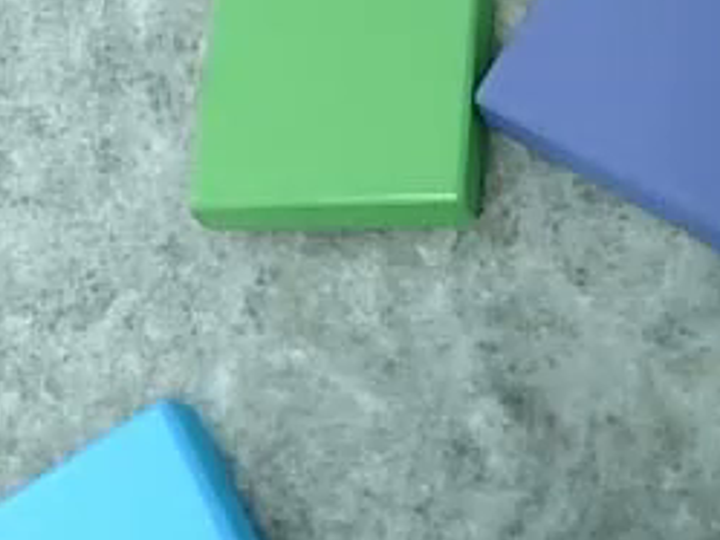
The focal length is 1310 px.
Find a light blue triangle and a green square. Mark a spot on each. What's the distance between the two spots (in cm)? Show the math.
Light blue triangle: at (131, 521), depth ≈ 15.0 cm
Green square: at (336, 82), depth ≈ 16.1 cm
Difference across the image ≈ 5.8 cm
Depth difference = 16.1 − 15.0 = 1.1 cm
Distance = √(difference across the image² + depth difference²) = √(5.8² + 1.1²) = 5.9 cm
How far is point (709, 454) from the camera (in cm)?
14.9
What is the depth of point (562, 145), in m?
0.154
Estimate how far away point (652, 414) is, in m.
0.151
